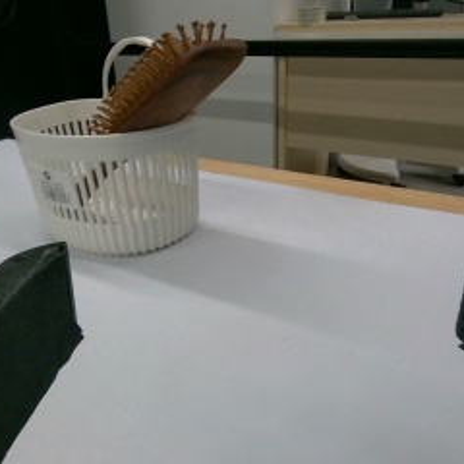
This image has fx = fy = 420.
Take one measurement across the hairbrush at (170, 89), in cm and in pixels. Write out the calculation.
Physical size ≈ 5.1 cm
Edge pixels: (140, 58), (191, 111)
Size in the image = √((191 - 140)² + (111 - 58)²) = 74 px
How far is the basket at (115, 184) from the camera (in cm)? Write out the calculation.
Physical size ≈ 12.8 cm
Edge pixels: (31, 181), (195, 171)
Size in the image = √((195 - 31)² + (181 - 171)²) = 164 px
Depth = focal length · physical size / size in the image = 420 · 12.8 / 164 = 32.8 cm
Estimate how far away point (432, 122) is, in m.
1.304
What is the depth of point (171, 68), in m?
0.253
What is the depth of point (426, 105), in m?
1.288
